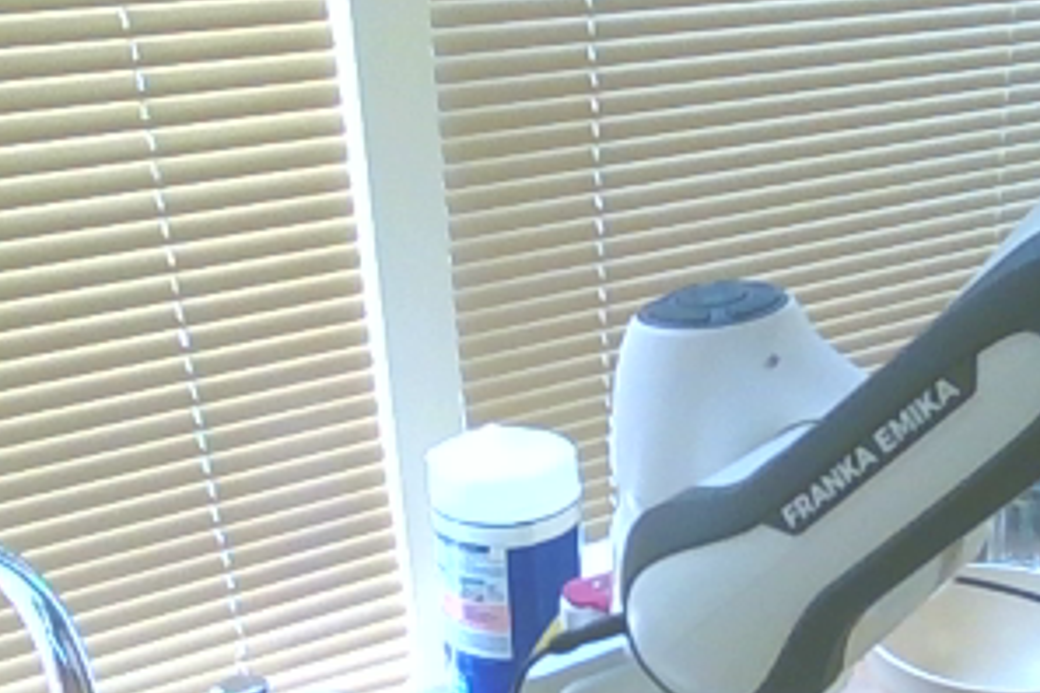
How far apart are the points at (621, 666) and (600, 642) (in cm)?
1.6
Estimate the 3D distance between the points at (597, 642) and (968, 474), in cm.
26.9
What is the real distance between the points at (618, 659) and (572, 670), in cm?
2.4
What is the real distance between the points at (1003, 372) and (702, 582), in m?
0.140
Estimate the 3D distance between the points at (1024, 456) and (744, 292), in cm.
21.9
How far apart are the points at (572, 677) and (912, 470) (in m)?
0.260
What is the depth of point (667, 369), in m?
0.608
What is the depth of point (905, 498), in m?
0.467
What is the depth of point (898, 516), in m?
0.471
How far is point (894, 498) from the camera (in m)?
0.469
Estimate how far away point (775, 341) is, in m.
0.598
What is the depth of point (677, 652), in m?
0.538
